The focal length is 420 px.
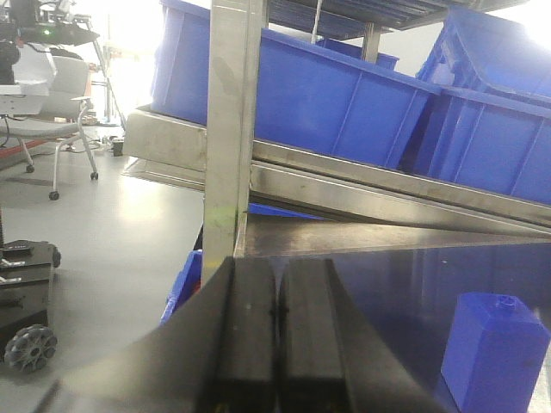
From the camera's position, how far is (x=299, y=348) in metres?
0.077

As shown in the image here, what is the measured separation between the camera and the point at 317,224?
2.001 ft

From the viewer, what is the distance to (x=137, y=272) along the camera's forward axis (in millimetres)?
1790

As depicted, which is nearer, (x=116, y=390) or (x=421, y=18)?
(x=116, y=390)

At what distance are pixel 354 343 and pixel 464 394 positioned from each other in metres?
0.268

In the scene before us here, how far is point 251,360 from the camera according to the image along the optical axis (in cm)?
7.6

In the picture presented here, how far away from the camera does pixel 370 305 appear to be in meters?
0.412

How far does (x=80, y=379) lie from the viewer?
63 mm

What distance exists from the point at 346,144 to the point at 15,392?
1.105 metres

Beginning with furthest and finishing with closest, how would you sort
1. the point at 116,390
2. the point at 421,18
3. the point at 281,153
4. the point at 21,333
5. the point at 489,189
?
the point at 421,18, the point at 21,333, the point at 489,189, the point at 281,153, the point at 116,390

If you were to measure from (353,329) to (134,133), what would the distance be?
0.589 m

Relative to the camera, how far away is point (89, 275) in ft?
5.664

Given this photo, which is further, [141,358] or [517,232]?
[517,232]

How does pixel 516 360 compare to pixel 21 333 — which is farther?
pixel 21 333

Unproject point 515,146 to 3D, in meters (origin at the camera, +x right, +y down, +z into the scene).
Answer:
(0.397, -0.066, 0.681)

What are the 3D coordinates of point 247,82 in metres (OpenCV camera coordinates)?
(-0.023, -0.141, 0.568)

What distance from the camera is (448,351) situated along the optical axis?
31.9 centimetres

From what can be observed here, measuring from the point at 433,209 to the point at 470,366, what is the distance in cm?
38.8

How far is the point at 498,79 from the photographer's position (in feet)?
3.090

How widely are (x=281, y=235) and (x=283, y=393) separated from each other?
0.484 metres

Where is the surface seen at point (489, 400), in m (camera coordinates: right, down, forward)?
(0.152, 0.144, 0.290)

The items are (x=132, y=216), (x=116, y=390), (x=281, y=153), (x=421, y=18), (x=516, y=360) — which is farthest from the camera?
(x=132, y=216)

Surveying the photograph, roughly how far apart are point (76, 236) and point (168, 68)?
1.647 m
